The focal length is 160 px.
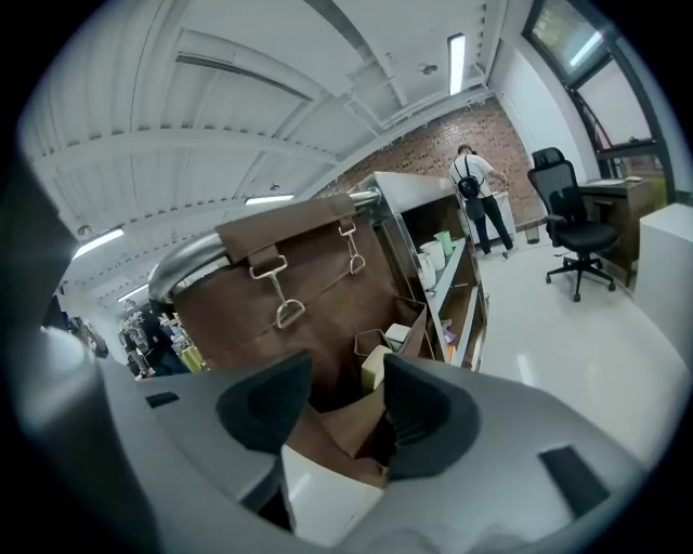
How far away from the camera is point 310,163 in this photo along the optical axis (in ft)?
10.305

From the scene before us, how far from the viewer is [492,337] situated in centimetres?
88.5

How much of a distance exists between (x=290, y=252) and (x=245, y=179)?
3.557 meters

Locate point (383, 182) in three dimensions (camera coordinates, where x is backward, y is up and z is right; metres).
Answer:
(-0.249, 0.154, 0.060)

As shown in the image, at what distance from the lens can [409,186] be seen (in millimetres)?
315

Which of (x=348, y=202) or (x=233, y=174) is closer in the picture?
(x=348, y=202)

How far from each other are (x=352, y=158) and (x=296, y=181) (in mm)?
1444

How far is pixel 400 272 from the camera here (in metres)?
0.288

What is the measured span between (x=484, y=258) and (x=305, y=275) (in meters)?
2.610

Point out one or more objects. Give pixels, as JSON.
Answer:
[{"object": "person", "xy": [474, 190]}]

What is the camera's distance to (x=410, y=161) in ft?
8.708

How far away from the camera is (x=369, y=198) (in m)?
0.238

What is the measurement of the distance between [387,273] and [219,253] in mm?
234

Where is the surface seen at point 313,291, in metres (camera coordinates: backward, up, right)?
(-0.172, -0.019, -0.037)

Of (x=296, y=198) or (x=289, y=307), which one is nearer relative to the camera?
(x=289, y=307)

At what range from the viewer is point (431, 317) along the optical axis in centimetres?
29.0

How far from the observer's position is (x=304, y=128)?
2027 millimetres

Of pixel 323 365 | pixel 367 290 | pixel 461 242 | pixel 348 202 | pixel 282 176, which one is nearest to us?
pixel 323 365
